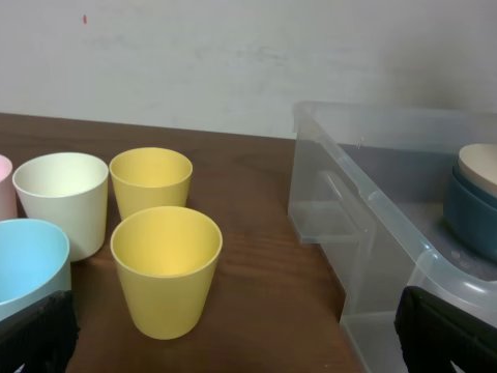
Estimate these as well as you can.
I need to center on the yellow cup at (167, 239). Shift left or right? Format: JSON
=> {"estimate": "left"}
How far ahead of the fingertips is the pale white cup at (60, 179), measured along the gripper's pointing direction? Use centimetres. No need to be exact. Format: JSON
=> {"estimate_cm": 22}
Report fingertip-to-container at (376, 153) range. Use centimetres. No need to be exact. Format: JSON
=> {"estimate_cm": 37}
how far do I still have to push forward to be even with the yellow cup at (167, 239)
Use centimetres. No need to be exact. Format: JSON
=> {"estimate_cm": 16}
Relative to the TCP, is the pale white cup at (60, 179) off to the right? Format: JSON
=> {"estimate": false}
